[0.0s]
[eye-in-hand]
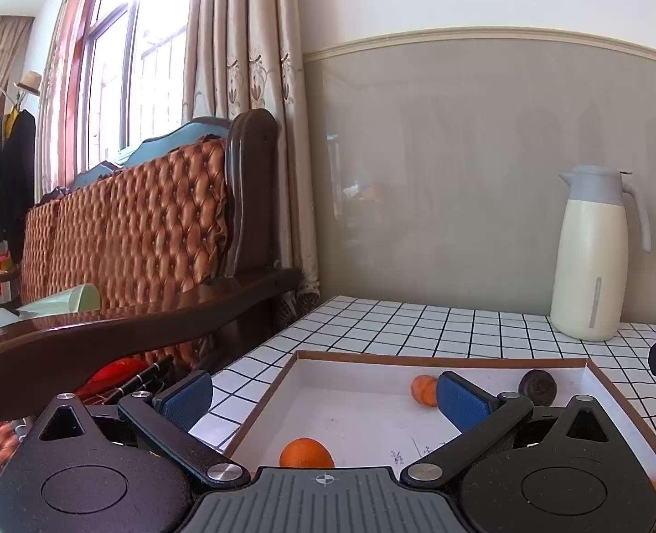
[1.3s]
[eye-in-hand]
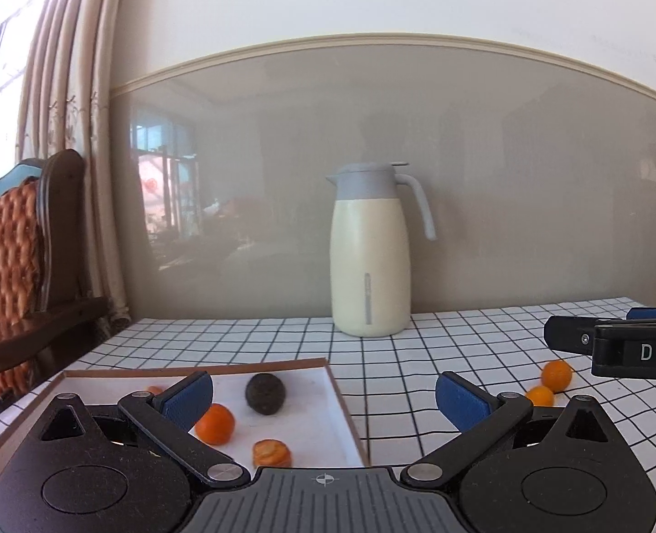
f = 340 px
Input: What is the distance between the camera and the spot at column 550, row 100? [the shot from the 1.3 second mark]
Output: 56.5 centimeters
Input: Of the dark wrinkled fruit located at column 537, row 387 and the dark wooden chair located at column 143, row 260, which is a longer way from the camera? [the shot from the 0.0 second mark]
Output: the dark wooden chair
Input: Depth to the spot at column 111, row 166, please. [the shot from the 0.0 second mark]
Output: 91.0 centimeters
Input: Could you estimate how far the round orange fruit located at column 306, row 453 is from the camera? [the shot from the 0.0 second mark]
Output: 20.7 centimeters
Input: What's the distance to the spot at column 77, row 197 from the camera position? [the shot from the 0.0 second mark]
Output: 93.1 centimeters
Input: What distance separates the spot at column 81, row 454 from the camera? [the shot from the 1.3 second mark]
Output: 5.2 centimeters
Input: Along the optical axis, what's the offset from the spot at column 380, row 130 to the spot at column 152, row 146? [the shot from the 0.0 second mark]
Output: 12.9 centimeters
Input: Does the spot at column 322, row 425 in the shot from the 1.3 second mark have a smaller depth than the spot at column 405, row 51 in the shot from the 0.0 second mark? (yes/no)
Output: yes
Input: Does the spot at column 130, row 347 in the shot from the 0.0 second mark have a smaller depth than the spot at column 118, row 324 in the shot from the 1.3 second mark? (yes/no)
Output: yes
